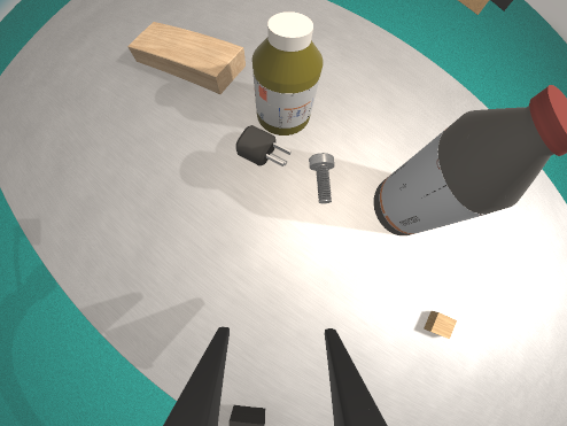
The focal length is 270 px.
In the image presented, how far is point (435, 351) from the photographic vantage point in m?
0.216

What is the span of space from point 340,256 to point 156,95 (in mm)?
260

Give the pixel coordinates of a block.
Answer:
(440, 324)

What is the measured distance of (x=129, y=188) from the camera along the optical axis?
237 mm

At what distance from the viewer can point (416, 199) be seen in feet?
0.553

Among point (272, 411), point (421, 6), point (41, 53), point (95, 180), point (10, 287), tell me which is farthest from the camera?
point (421, 6)

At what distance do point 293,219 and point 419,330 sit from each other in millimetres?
165

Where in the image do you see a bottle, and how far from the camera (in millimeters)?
(478, 164), 107 millimeters

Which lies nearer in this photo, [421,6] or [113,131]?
[113,131]

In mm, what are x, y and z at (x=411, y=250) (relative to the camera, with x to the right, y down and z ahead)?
(124, 36, 236)

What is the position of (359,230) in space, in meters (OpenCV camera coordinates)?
(0.070, 0.015, 0.238)

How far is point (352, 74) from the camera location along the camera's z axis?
27.4cm

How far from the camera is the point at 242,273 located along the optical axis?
0.741ft

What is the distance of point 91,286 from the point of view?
0.706 feet

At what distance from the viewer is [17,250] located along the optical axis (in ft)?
2.874

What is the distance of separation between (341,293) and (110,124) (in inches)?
11.99

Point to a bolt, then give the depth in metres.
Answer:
[323, 175], 0.229 metres

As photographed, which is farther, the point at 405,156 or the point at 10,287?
the point at 10,287

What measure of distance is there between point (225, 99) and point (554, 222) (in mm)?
486

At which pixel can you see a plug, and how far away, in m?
(259,147), 0.222 m

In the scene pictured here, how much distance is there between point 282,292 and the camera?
22.4cm
